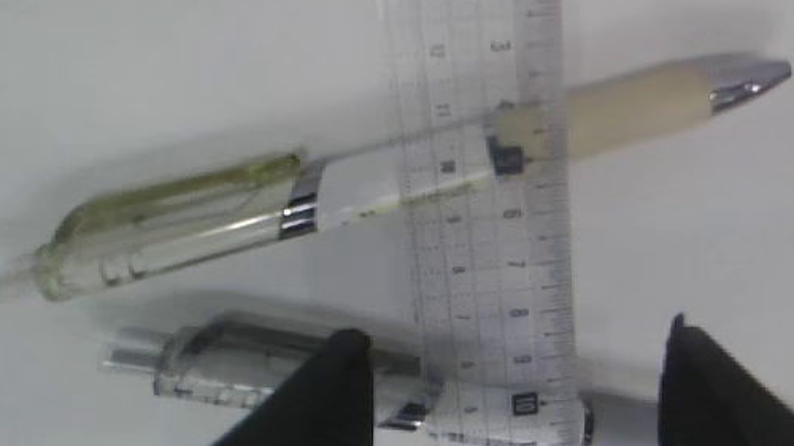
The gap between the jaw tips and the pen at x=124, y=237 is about 7.3 cm.
